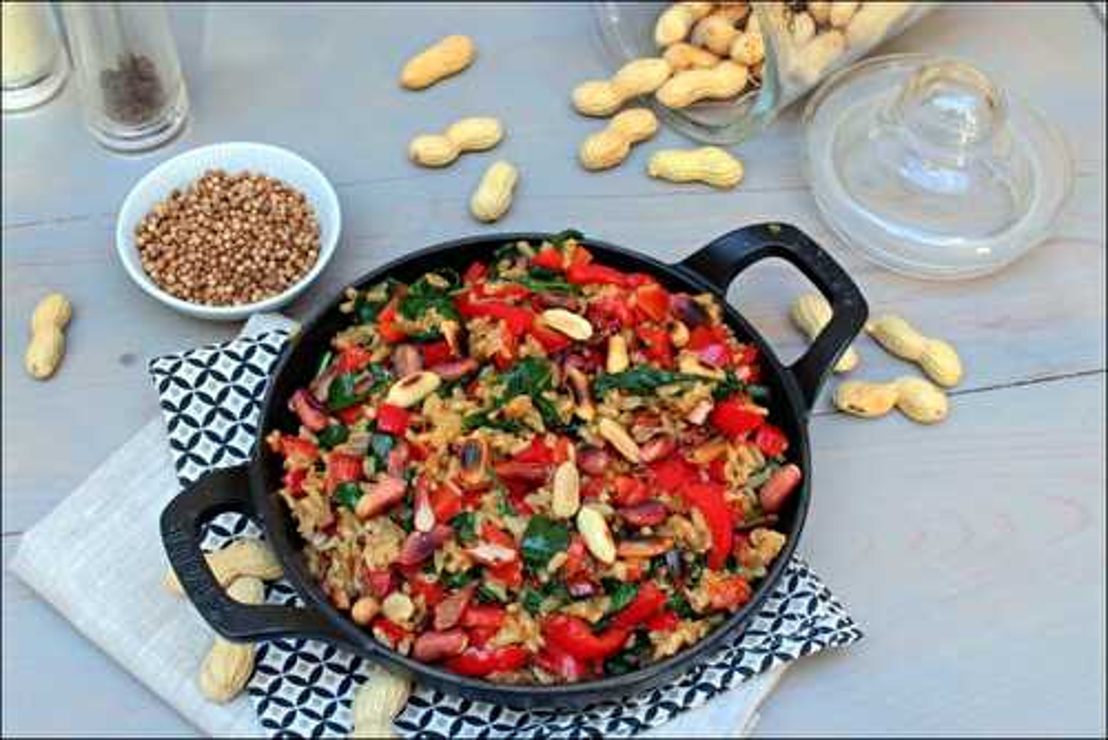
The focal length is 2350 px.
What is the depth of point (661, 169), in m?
1.00
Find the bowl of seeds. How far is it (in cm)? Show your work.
Position in the image: (229, 229)
Endpoints: (116, 247), (340, 213)
Span in pixels = sqrt((340 - 116)^2 + (247 - 213)^2) = 227 px
Physical span: about 9.2 cm
Distance = focal length * physical span / span in pixels = 2350 * 9.2 / 227 = 95.2 cm
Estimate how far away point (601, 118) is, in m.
1.03
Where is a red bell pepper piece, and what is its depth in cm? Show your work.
Position in the image: (712, 519)
Endpoints: (703, 484), (725, 561)
Span in pixels = sqrt((725 - 703)^2 + (561 - 484)^2) = 80 px
Physical span: about 2.8 cm
Distance = focal length * physical span / span in pixels = 2350 * 2.8 / 80 = 82.2 cm
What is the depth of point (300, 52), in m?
1.06
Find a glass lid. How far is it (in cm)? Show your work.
Position in the image: (934, 167)
Endpoints: (805, 118), (1058, 213)
Span in pixels = sqrt((1058 - 805)^2 + (213 - 118)^2) = 270 px
Physical span: about 11.7 cm
Distance = focal length * physical span / span in pixels = 2350 * 11.7 / 270 = 101.8 cm
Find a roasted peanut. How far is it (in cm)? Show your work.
Position in the image: (231, 654)
Endpoints: (218, 703), (251, 577)
Span in pixels = sqrt((251 - 218)^2 + (703 - 577)^2) = 130 px
Physical span: about 4.6 cm
Distance = focal length * physical span / span in pixels = 2350 * 4.6 / 130 = 83.2 cm
